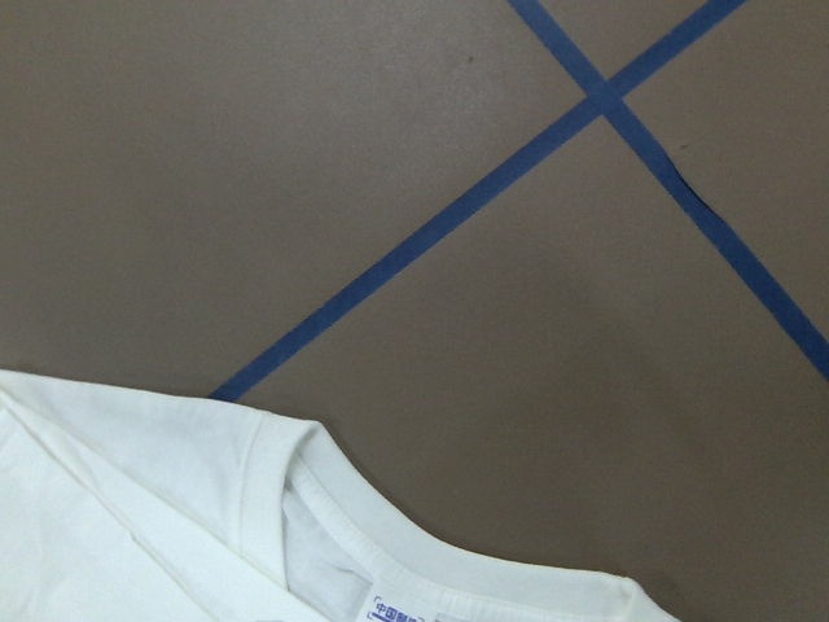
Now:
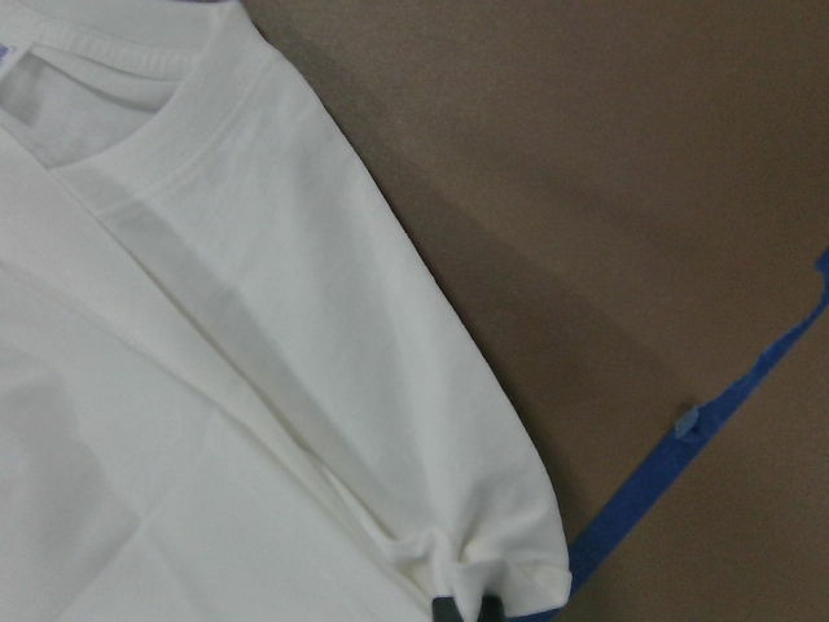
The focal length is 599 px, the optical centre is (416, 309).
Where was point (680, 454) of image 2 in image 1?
out of view
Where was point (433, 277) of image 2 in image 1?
out of view
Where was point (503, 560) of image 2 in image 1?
out of view
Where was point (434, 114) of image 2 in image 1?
out of view
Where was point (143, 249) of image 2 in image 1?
out of view
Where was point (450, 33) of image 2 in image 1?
out of view
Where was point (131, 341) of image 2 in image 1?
out of view
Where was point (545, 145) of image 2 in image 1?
out of view
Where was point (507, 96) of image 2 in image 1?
out of view
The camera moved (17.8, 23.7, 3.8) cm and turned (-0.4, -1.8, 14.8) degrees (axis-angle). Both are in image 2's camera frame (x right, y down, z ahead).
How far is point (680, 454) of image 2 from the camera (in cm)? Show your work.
Same point in image 1: out of view, so can't triangulate
Depth by eye ≈ 17.6 cm
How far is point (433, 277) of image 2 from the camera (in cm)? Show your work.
Same point in image 1: out of view, so can't triangulate
Depth by eye ≈ 18.6 cm
